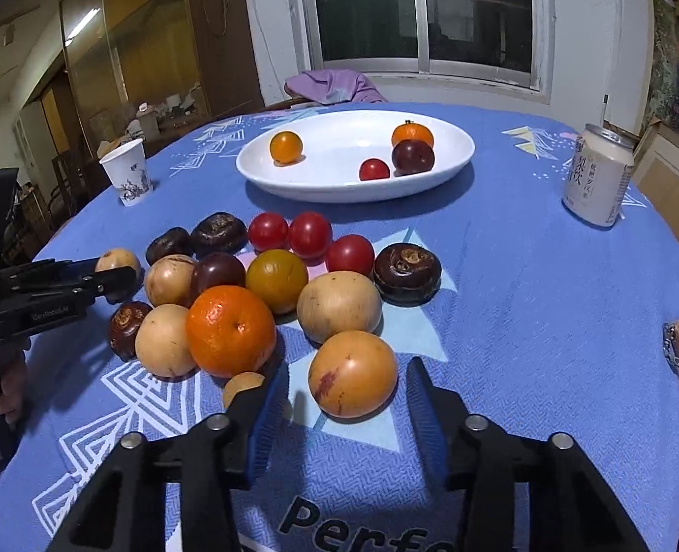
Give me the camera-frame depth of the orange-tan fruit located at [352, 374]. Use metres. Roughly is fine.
approx. 0.12 metres

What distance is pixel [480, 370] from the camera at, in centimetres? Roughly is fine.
approx. 14 centimetres

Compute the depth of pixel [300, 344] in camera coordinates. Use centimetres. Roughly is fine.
approx. 17 centimetres

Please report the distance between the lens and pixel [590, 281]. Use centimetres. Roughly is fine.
approx. 17 centimetres

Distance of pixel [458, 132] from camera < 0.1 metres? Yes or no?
no

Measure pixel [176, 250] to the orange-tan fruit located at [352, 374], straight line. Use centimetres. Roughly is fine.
approx. 18 centimetres

